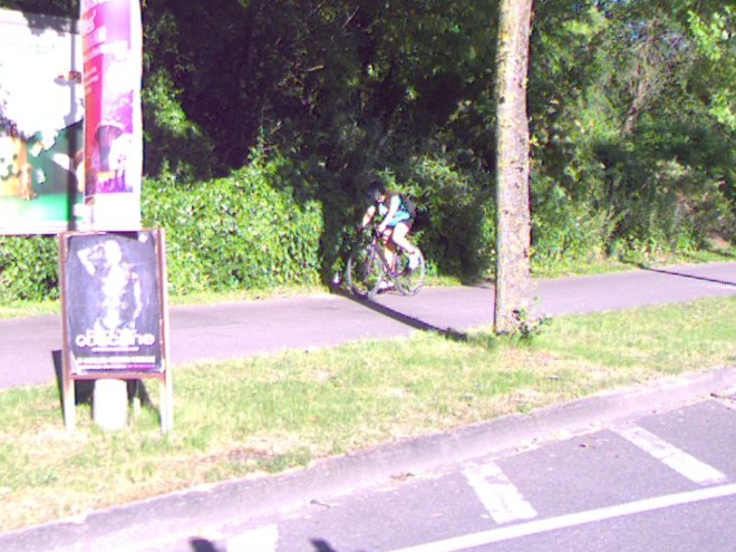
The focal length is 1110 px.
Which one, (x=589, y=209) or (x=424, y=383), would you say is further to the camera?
(x=589, y=209)

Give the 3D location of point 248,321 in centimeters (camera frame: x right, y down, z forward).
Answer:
(-128, 48, 1194)

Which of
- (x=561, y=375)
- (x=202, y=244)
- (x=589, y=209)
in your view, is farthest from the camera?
(x=589, y=209)

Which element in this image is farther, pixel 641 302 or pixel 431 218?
pixel 431 218

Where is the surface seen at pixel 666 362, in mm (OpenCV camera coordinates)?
(2446, 694, 10440)

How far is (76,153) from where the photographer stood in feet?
47.9

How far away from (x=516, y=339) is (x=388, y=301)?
14.2ft

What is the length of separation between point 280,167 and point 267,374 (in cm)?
823

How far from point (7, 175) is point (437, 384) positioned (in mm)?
7463

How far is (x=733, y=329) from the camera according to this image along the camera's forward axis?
13327 mm

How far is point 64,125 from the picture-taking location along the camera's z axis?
47.4 ft

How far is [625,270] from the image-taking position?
2202 cm

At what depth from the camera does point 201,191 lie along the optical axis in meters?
16.3

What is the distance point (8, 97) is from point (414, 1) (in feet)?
24.5

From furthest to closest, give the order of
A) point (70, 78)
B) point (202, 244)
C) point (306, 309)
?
point (202, 244) > point (70, 78) > point (306, 309)

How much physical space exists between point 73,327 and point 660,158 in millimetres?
26157

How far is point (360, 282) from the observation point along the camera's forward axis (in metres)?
16.9

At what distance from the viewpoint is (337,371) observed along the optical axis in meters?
9.08

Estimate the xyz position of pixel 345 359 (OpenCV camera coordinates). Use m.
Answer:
(-0.22, 0.69, 9.75)

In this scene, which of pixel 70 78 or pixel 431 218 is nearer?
pixel 70 78

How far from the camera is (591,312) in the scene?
47.5 feet

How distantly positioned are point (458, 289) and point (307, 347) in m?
6.74

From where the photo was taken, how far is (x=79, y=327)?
22.0 ft
